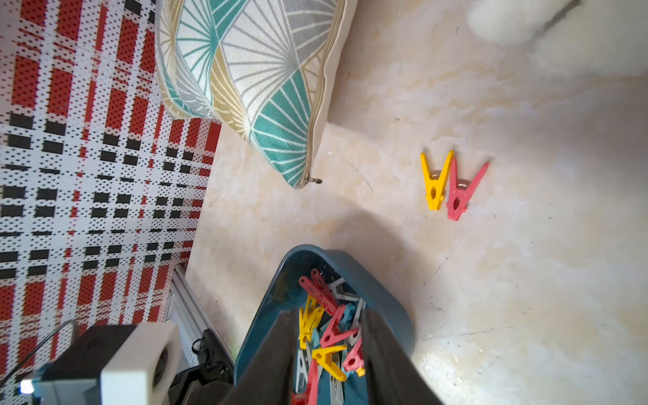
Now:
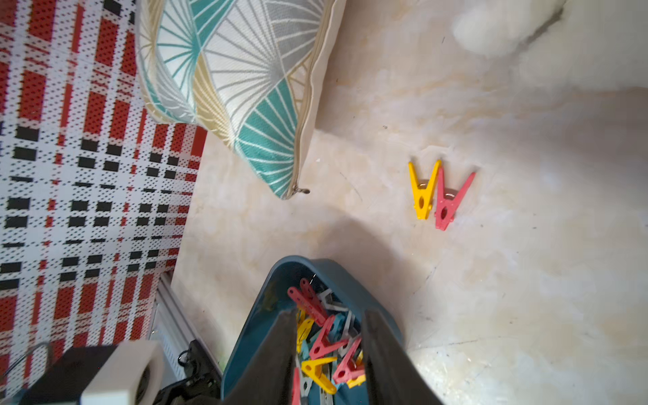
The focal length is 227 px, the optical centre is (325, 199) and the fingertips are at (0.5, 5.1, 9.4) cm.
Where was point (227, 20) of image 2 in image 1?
[244, 13]
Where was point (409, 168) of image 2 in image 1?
[421, 159]
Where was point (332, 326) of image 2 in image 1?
[342, 315]
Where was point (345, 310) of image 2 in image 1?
[355, 300]
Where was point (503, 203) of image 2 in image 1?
[518, 193]
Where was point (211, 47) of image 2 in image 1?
[229, 40]
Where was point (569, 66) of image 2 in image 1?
[589, 51]
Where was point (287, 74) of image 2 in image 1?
[301, 65]
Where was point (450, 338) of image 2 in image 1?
[461, 328]
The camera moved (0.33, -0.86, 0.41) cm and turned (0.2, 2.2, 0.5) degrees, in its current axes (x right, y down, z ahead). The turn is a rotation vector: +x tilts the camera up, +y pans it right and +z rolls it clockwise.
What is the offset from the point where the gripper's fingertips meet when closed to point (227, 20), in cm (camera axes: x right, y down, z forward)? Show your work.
Match in image 1: (244, 13)
Lens distortion: small
With the camera's turn undone = (244, 13) rotated by (-0.2, -2.2, -0.5) degrees = (233, 12)
Disparity in y = 12 - 20 = -8 px, too small to triangulate
Depth by eye ≈ 18.6 cm
Right of the camera ≈ -8.1 cm
Down from the camera ≈ -13.8 cm
From the fingertips = (right, down, depth) - fingertips = (-8.1, -13.8, 18.6) - (0.5, 5.1, 9.4) = (-8.6, -18.9, 9.2) cm
Would the fingertips close on that exact spot? no
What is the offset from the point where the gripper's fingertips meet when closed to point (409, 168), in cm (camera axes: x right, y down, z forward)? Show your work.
Match in image 1: (421, 159)
Lens distortion: small
With the camera's turn undone = (421, 159) rotated by (-0.2, -2.2, -0.5) degrees = (410, 160)
Disparity in y = 160 - 168 = -8 px, too small to triangulate
Depth by eye ≈ 22.9 cm
Right of the camera = (x - centre x) · depth / focal length = (409 - 325) · 22.9 / 227 = 8.5 cm
Down from the camera = (y - centre y) · depth / focal length = (168 - 199) · 22.9 / 227 = -3.1 cm
From the fingertips = (right, down, depth) - fingertips = (8.5, -3.1, 22.9) - (0.5, 5.1, 9.4) = (8.0, -8.2, 13.5) cm
Would the fingertips close on that exact spot? no
